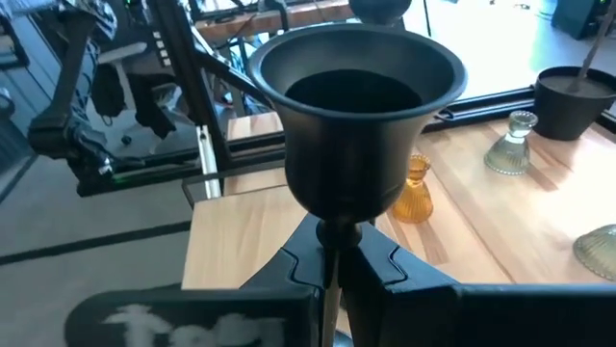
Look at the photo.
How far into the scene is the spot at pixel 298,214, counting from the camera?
31.6 centimetres
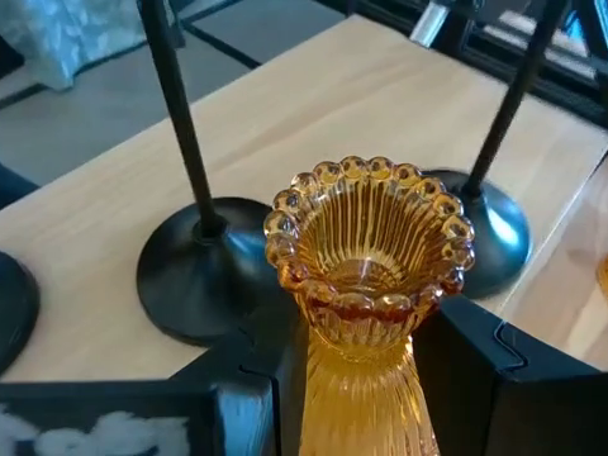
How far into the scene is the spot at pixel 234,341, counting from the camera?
7.0 centimetres
